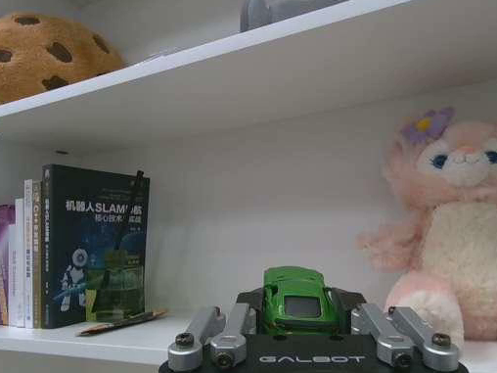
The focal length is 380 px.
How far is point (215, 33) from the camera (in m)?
0.71
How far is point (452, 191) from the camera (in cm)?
42.9
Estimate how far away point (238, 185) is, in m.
0.68
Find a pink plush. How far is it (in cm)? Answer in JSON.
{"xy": [468, 180], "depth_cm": 41.9}
